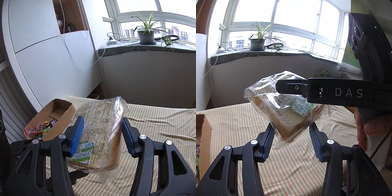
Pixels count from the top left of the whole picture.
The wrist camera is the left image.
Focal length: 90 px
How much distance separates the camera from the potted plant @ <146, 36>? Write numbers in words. fifty-two centimetres
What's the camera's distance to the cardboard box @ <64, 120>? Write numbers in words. thirty-six centimetres
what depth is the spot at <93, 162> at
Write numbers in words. eight centimetres
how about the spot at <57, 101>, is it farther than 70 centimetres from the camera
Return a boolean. false
